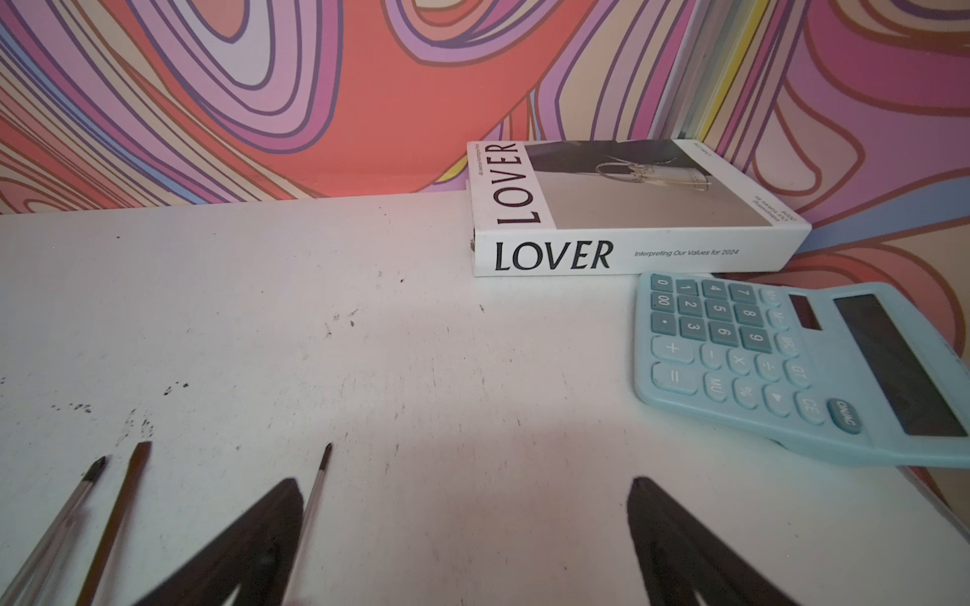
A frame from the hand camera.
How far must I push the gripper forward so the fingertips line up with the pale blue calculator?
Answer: Around 0.098m
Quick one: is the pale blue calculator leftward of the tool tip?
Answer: No
